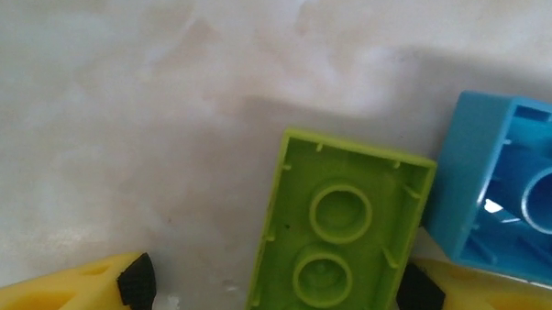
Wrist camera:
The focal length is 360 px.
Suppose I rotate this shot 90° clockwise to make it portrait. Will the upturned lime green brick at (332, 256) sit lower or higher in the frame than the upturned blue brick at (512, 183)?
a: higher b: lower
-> a
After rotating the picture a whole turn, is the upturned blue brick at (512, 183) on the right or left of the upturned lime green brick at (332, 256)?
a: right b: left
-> a
